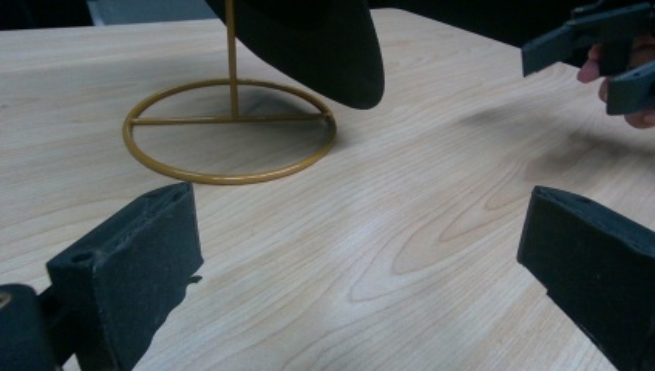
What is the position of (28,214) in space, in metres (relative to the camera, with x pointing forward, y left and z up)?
(0.174, 0.157, -0.015)

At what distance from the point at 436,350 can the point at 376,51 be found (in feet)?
0.512

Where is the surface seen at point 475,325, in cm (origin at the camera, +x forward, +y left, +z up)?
(15.0, -6.6, -6.3)

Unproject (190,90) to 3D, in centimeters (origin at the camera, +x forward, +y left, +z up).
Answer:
(30.6, 12.5, 8.7)

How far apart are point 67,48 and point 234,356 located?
1.301 feet

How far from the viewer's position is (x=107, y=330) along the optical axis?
6.0cm

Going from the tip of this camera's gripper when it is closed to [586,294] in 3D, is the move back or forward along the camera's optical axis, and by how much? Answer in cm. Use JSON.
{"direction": "back", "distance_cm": 4.5}

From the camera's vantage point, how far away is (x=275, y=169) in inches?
8.89

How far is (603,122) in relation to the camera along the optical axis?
13.74 inches

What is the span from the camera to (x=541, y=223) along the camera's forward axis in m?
0.077

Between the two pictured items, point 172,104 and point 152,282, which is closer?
point 152,282

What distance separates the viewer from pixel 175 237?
81mm

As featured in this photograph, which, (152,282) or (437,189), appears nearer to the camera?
(152,282)

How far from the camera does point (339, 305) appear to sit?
15.2 cm

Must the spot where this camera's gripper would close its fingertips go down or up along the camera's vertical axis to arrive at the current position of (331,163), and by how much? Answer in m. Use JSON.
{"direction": "up", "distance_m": 0.024}

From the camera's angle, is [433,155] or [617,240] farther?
[433,155]

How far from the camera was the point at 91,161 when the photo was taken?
0.699 feet

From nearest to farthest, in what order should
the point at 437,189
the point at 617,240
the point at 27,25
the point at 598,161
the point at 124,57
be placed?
the point at 617,240
the point at 437,189
the point at 598,161
the point at 124,57
the point at 27,25

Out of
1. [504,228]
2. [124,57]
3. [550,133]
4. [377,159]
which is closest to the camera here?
[504,228]

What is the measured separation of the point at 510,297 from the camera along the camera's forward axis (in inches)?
6.45

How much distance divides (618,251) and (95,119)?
1.002 feet

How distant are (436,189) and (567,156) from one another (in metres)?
0.143

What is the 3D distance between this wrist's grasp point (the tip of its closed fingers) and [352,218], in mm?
84

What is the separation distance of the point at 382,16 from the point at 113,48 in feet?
1.532

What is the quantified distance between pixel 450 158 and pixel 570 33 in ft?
0.432

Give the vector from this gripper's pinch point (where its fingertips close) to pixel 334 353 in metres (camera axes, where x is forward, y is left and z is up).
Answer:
(0.021, 0.007, -0.060)

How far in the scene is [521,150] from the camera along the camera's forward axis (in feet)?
0.927
